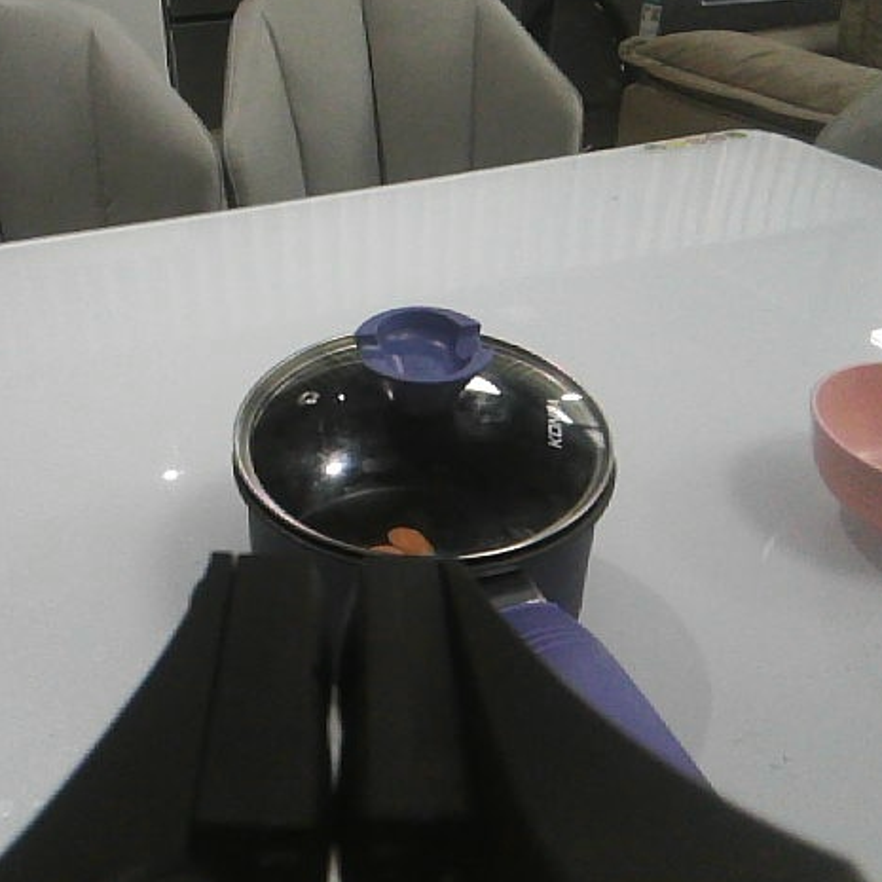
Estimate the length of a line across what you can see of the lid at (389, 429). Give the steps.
Actual size: about 17.1 cm
Edges: (238, 419), (609, 444)
Size in pixels = sqrt((609 - 238)^2 + (444 - 419)^2) = 372 px
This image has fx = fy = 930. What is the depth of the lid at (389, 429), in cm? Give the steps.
Depth = focal length * actual size / size in pixels = 930 * 17.1 / 372 = 42.8 cm
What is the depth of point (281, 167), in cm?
114.3
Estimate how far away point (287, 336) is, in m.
0.722
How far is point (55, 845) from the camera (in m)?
0.067
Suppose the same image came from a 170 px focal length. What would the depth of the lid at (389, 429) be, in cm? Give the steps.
Depth = focal length * actual size / size in pixels = 170 * 17.1 / 372 = 7.8 cm
